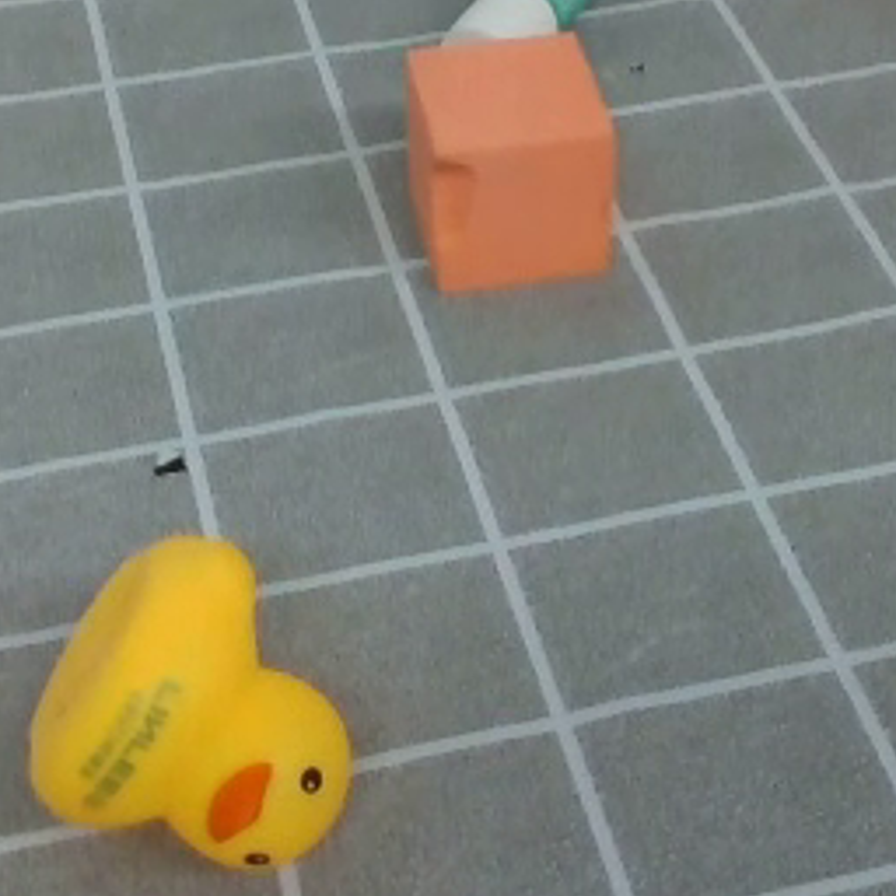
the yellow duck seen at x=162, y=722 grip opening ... 46 mm
